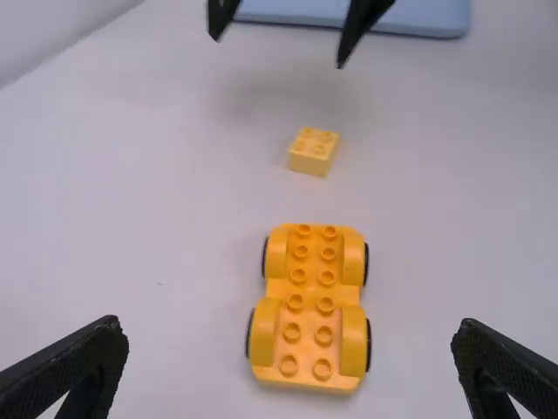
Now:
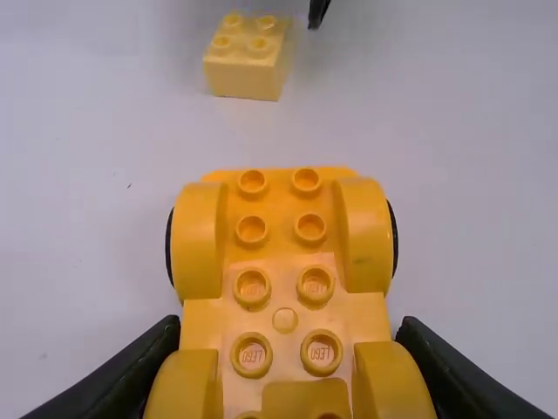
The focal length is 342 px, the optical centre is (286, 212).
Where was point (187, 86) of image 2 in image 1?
[274, 163]
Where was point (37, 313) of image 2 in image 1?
[189, 268]
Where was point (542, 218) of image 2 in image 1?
[465, 262]
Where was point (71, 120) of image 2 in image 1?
[207, 172]
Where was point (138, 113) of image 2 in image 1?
[245, 174]
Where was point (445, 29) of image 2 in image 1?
[435, 148]
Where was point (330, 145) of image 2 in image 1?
[352, 207]
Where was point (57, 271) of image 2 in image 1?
[199, 250]
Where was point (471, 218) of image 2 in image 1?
[424, 256]
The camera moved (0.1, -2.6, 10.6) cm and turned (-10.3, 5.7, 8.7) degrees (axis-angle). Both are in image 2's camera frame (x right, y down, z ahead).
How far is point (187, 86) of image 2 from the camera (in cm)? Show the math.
Same point in image 1: (274, 163)
Lens distortion: small
With the camera's turn undone = (274, 163) rotated by (10.3, -5.7, -8.7) degrees = (226, 102)
Shift in x = 226 - 187 = 39 px
Pixels from centre = 226 - 286 = -60 px
Depth = (focal length * move right - pixels from centre * move ahead) / shift = (342 * 0.1 - (-60) * 10.6) / 39 = (34.2 - (-636)) / 39 = 670.2 / 39 = 17.2 cm
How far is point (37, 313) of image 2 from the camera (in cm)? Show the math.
Same point in image 1: (189, 268)
Lens distortion: small
With the camera's turn undone = (189, 268) rotated by (10.3, -5.7, -8.7) degrees = (158, 224)
Shift in x = 158 - 37 = 121 px
Pixels from centre = 158 - 286 = -128 px
Depth = (focal length * move right - pixels from centre * move ahead) / shift = (342 * 0.1 - (-128) * 10.6) / 121 = (34.2 - (-1356.8)) / 121 = 1391 / 121 = 11.5 cm
